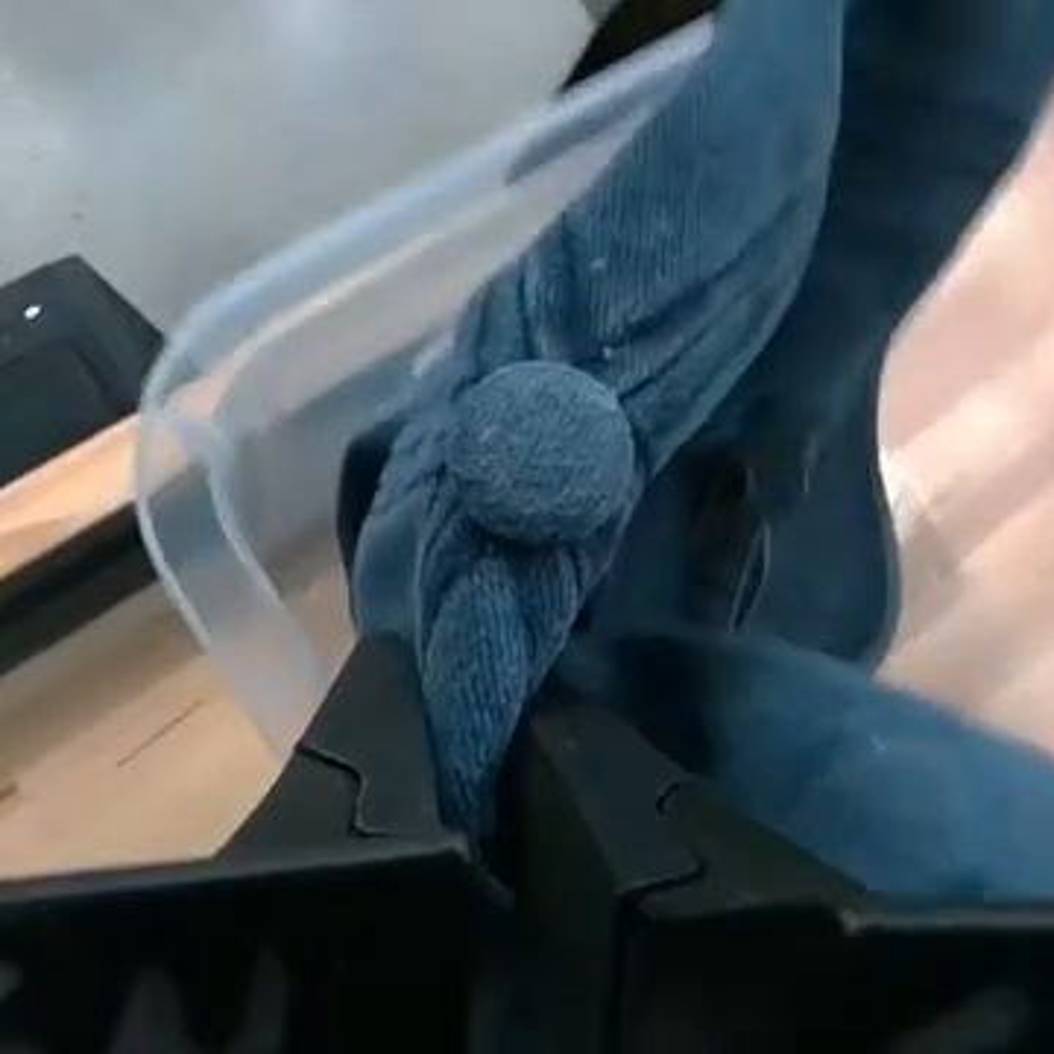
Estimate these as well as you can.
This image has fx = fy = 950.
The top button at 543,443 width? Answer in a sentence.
The real width of the top button at 543,443 is roughly 1.7 centimetres.

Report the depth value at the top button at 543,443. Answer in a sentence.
The top button at 543,443 has a depth from the camera of 8.6 centimetres.

